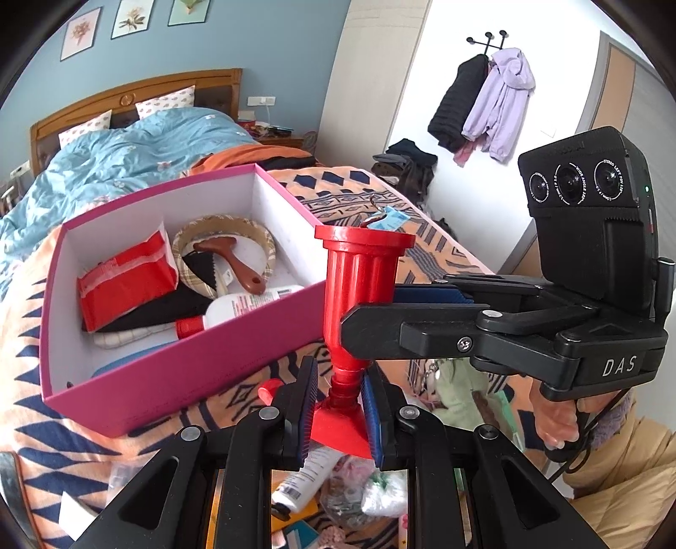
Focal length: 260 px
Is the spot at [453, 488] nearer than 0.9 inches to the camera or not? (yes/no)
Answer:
No.
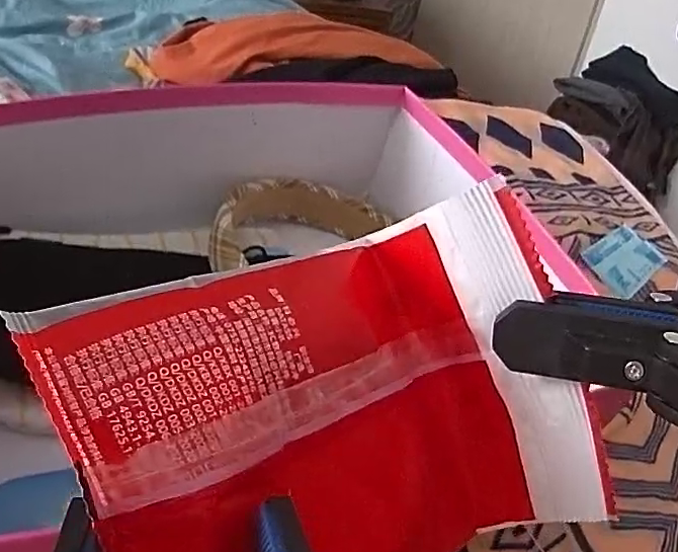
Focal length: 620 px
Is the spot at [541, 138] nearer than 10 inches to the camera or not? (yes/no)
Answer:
No.
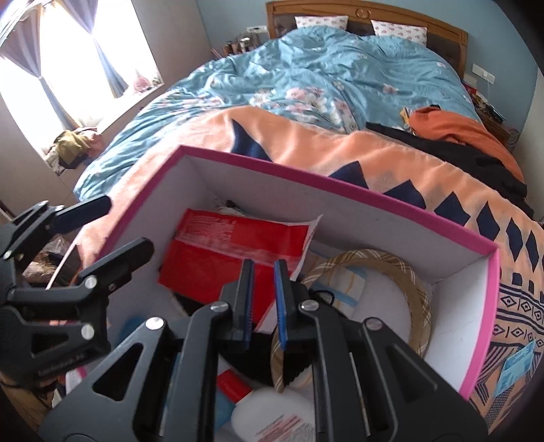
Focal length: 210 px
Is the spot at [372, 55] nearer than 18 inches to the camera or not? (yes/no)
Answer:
No.
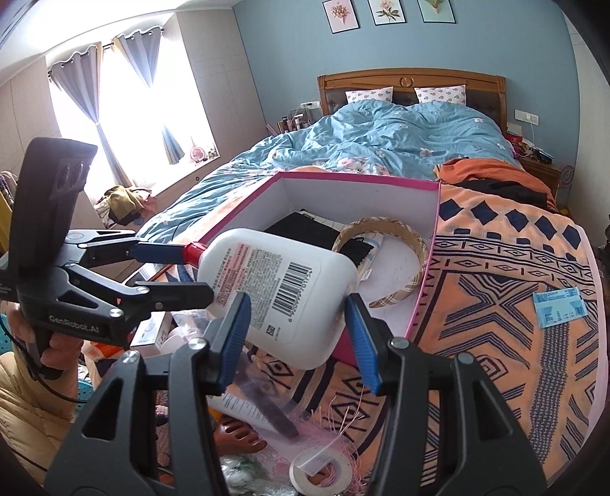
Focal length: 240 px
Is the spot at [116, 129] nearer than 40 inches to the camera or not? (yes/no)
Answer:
No.
